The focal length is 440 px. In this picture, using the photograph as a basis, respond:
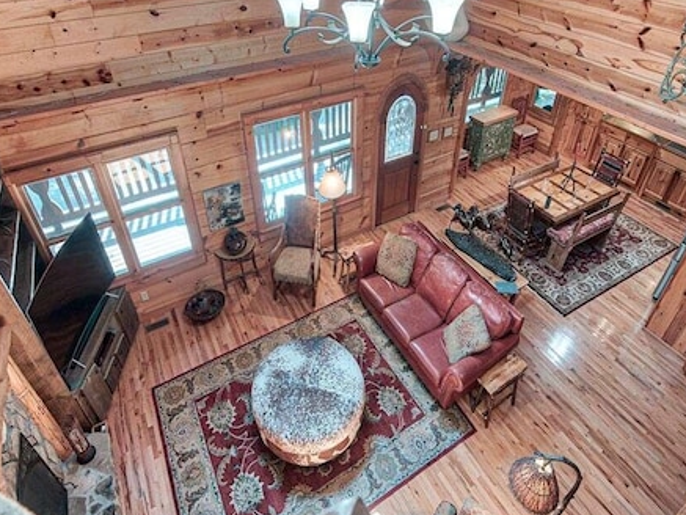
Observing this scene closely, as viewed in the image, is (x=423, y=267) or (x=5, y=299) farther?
(x=423, y=267)

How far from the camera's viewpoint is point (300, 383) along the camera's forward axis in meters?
4.02

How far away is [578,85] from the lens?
4.18m

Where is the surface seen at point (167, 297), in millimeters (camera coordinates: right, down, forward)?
(-2093, 471, 5266)

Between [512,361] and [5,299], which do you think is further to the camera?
[512,361]

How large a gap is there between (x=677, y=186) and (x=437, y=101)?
4.03 meters

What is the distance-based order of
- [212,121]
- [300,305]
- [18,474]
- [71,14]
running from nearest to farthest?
[18,474]
[71,14]
[212,121]
[300,305]

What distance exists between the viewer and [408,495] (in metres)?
3.77

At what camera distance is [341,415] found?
3783mm

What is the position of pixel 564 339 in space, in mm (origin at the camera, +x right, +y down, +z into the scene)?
(2465, 914, 5015)

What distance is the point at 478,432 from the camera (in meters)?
4.18

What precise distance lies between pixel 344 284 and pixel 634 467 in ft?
11.2

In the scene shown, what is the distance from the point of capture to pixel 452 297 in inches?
181

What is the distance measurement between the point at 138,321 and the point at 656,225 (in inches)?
290

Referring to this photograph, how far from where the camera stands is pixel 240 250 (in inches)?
205

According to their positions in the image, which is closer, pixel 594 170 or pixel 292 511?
pixel 292 511

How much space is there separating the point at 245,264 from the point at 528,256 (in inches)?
152

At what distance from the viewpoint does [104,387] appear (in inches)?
167

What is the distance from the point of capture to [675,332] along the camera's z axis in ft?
15.9

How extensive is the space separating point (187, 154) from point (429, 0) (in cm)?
297

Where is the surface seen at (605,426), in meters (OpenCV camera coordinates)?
(2.44, 1.57, 4.22)

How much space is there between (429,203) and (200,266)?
3.67 meters

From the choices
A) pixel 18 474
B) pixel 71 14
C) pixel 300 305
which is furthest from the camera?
pixel 300 305
